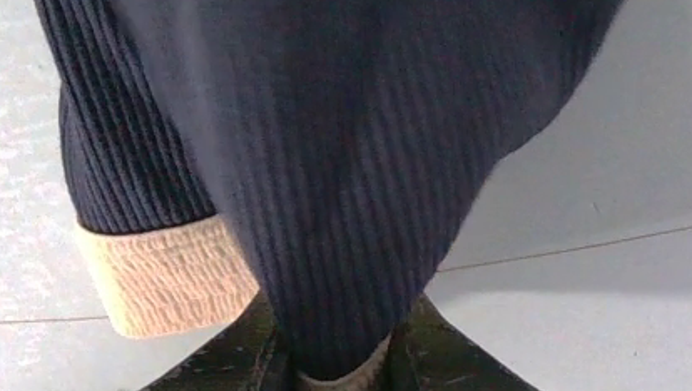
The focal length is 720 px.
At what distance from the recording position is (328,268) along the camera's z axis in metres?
0.110

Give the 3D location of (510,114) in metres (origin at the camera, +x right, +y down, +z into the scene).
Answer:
(0.026, -0.013, 0.115)

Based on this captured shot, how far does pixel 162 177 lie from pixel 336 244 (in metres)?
0.044

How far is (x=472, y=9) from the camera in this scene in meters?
0.115

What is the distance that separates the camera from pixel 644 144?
13.5 cm

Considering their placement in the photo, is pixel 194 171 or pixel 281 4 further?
pixel 194 171

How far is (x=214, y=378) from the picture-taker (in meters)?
0.085

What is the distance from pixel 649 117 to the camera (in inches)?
5.24

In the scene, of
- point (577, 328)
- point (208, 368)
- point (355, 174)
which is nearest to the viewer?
point (208, 368)

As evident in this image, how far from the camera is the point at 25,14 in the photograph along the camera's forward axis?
0.447ft

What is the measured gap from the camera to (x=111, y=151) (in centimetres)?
13.4

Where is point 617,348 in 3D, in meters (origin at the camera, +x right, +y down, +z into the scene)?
(0.059, 0.033, 0.157)

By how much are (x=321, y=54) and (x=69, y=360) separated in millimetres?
109

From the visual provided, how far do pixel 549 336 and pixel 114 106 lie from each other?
10.2 centimetres

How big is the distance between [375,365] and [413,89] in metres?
0.043

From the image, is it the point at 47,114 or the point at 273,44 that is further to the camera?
the point at 47,114

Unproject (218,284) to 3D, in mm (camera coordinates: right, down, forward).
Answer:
(-26, 18, 145)

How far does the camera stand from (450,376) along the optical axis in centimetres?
8.6

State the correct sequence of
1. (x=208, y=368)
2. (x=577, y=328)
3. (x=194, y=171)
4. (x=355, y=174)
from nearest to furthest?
(x=208, y=368)
(x=355, y=174)
(x=194, y=171)
(x=577, y=328)

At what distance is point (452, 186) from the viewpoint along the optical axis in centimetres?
11.2

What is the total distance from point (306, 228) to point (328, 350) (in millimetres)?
19

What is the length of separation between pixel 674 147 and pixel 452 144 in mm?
51

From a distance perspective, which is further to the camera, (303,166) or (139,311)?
(139,311)
